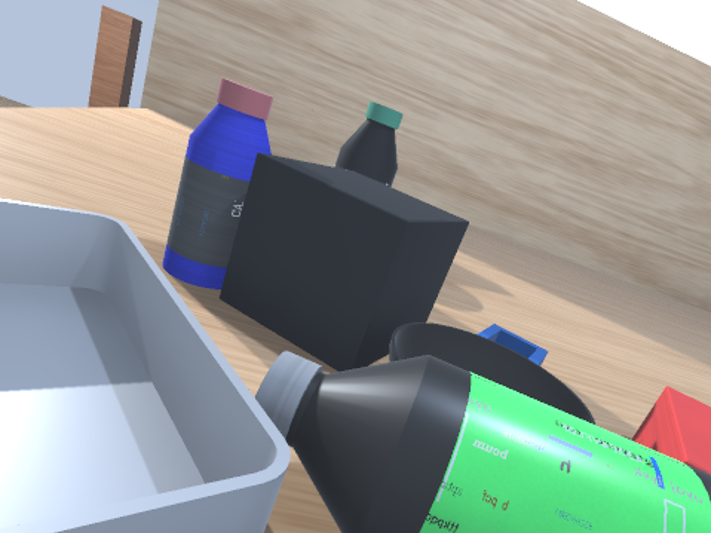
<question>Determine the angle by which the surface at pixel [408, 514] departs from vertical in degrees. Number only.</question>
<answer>6</answer>
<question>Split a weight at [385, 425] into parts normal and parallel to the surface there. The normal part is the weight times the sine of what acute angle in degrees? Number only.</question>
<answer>34</answer>
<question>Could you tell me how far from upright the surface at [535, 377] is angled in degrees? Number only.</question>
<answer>18</answer>
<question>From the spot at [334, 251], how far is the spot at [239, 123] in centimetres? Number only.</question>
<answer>9</answer>
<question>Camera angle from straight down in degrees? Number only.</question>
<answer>75</answer>
